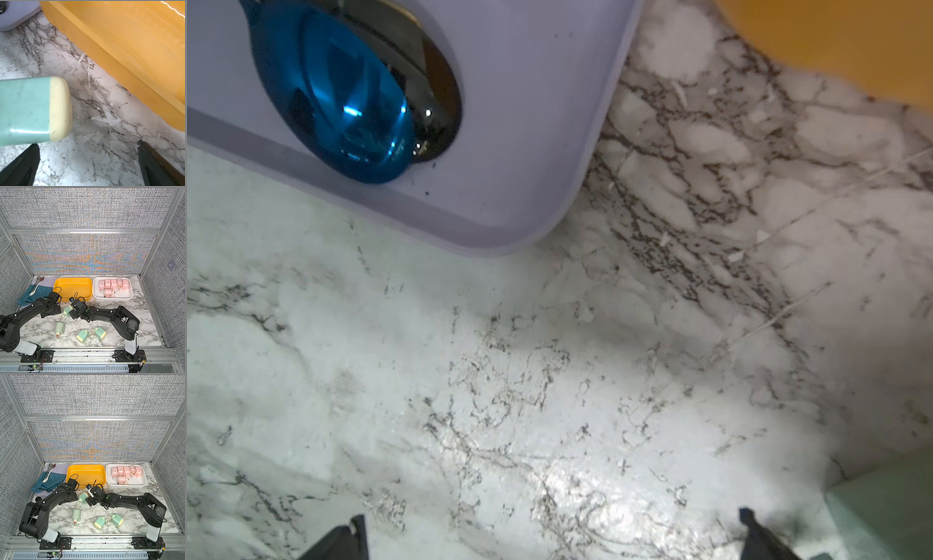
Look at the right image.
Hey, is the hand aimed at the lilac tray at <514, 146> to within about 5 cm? no
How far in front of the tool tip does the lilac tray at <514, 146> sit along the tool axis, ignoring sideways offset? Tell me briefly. 8.2 cm ahead.
